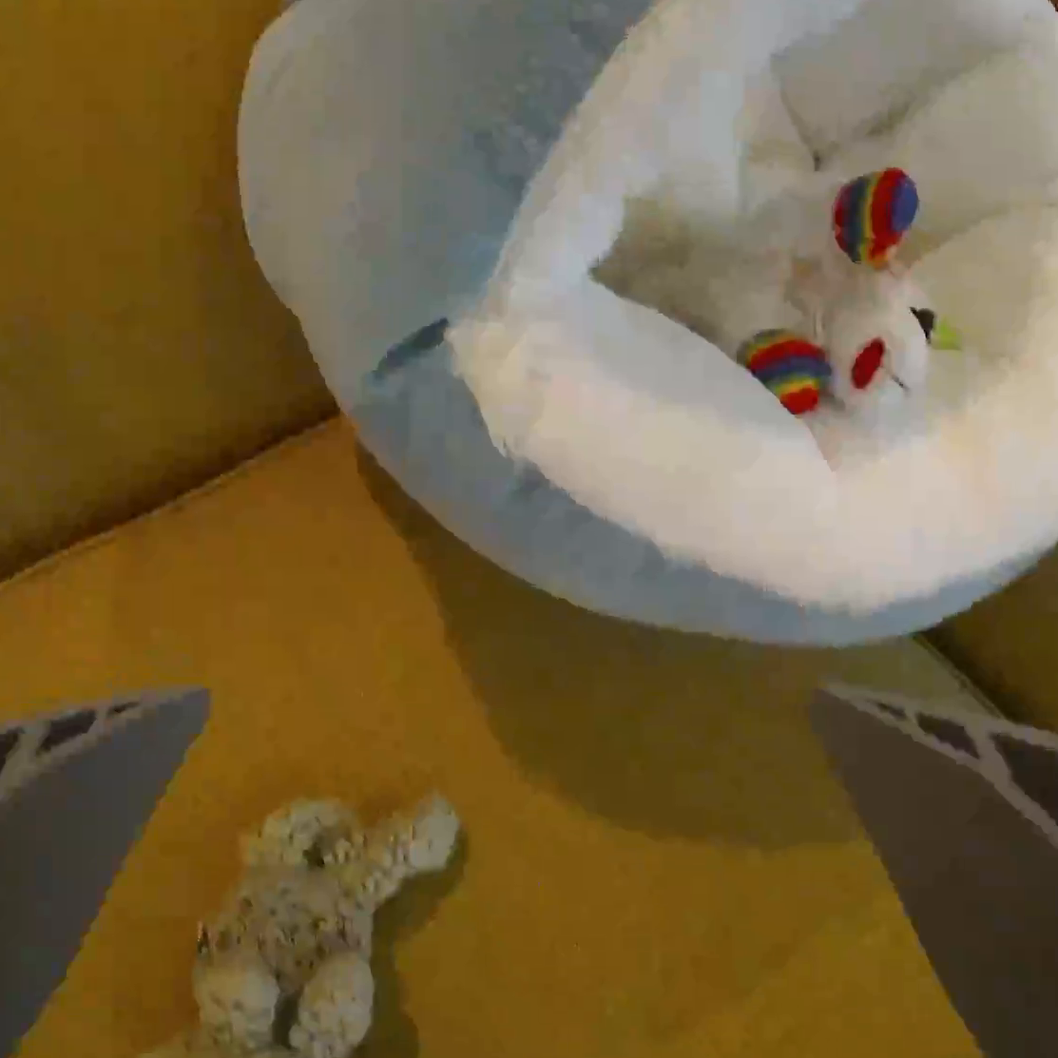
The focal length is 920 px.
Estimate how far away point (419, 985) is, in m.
0.313
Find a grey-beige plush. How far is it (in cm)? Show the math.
Pixel: (291, 990)
Opposite edges: (198, 938), (374, 1017)
Size in the image = √((374 - 198)² + (1017 - 938)²) = 193 px
Real size ≈ 6.0 cm
Distance from the camera = focal length · real size / size in the image = 920 · 6.0 / 193 = 28.6 cm
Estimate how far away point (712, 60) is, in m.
0.223
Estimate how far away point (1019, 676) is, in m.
0.449
